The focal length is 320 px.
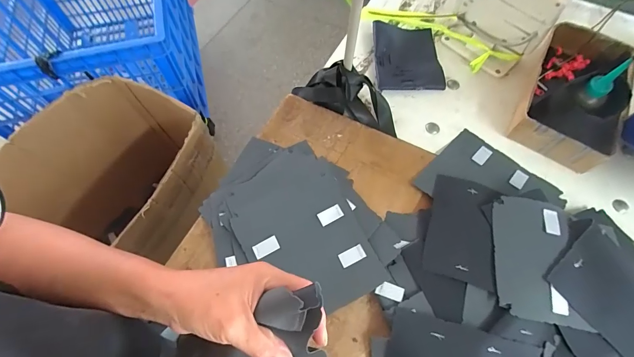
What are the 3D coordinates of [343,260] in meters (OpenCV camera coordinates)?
(0.038, 0.117, 0.462)

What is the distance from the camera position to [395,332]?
0.410 meters

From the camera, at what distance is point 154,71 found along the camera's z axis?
1.056 meters

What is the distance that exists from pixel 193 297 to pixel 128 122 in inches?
40.47

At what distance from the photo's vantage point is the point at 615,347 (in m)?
0.411

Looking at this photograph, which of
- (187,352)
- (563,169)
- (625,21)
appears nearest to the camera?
(187,352)

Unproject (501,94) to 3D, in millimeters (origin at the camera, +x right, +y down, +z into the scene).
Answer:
(353, -160, 617)

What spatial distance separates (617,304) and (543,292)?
0.323ft

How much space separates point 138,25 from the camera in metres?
2.103

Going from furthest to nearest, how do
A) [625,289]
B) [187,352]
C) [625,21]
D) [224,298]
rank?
[625,21], [625,289], [187,352], [224,298]

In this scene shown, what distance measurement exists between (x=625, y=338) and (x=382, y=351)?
1.030 feet

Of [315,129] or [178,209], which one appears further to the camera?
[178,209]

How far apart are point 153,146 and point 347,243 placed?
3.184 feet

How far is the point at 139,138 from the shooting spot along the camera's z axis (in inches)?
45.02

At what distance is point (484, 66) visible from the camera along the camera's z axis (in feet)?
2.087

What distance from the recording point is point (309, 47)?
5.776 ft

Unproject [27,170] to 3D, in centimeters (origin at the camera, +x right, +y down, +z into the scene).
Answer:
(-88.8, -2.3, 98.7)

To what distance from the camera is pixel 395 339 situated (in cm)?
40.8

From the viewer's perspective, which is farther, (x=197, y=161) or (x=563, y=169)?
(x=197, y=161)

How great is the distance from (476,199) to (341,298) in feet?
0.832

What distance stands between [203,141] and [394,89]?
54.0 cm

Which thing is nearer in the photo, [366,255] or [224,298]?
[224,298]

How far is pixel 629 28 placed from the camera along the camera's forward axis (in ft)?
2.349
